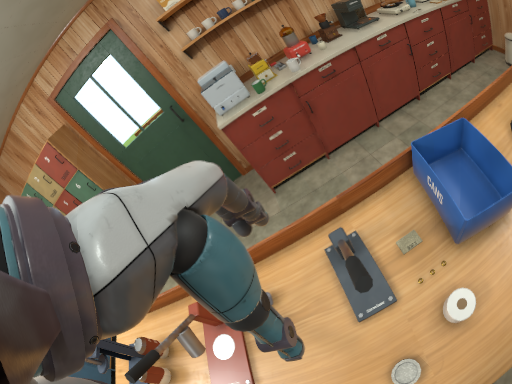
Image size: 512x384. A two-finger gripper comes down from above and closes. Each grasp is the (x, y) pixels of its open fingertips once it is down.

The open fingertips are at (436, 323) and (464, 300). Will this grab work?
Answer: No

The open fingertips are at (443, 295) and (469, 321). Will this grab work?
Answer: Yes

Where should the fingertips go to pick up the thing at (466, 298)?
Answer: [[449, 290], [466, 323]]

